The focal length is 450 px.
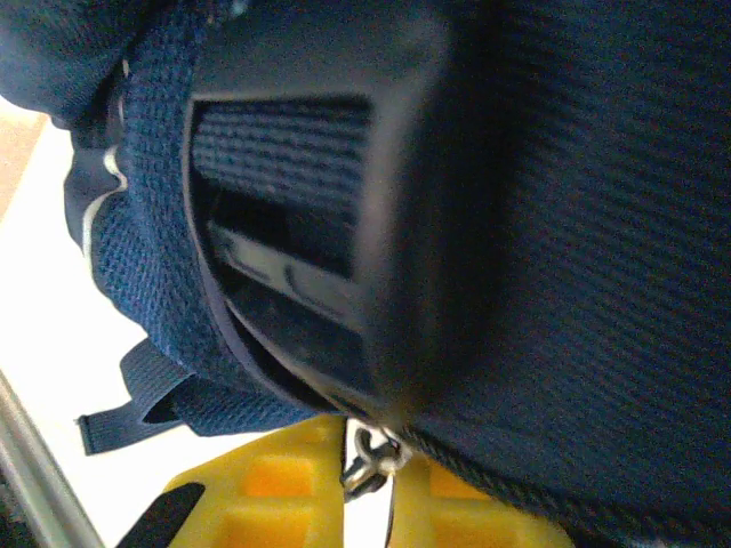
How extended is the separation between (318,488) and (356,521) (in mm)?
124

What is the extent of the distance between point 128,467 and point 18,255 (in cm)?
29.0

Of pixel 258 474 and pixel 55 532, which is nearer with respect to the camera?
pixel 258 474

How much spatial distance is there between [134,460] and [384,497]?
16.4 cm

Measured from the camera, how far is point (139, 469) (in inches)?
9.76

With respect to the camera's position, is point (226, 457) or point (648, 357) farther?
point (226, 457)

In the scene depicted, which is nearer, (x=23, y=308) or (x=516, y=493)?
(x=516, y=493)

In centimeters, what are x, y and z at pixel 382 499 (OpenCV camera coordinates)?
(0.7, 8.4, 16.7)

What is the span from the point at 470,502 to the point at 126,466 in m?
0.259

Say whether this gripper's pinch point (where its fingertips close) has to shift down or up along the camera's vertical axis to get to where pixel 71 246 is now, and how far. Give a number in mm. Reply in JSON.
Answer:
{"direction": "up", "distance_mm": 57}

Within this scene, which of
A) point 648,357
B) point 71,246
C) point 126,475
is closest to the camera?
point 648,357

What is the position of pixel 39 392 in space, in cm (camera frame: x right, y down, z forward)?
(-24.4, 8.9, 33.5)

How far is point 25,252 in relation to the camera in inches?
16.43

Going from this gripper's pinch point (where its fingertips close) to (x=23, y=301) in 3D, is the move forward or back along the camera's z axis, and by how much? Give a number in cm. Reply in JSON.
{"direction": "forward", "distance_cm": 29.8}

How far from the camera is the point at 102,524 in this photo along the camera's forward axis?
10.06 inches

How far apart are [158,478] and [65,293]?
188 mm

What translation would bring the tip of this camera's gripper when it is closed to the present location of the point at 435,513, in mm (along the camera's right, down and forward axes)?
(8, -3, -36)

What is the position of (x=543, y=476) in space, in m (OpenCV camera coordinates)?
(0.022, 0.024, 0.054)

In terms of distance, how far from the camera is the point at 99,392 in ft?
0.934

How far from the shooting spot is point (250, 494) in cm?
6.6

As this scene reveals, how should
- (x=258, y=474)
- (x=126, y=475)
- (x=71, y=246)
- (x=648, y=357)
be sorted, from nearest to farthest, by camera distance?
(x=648, y=357), (x=258, y=474), (x=126, y=475), (x=71, y=246)

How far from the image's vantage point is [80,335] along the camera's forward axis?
31.7 centimetres

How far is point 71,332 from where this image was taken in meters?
0.326

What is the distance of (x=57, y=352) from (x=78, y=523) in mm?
125

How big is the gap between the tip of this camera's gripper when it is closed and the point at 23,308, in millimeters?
419

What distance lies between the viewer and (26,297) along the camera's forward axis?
15.33 inches

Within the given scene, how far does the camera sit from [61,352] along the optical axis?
0.328 m
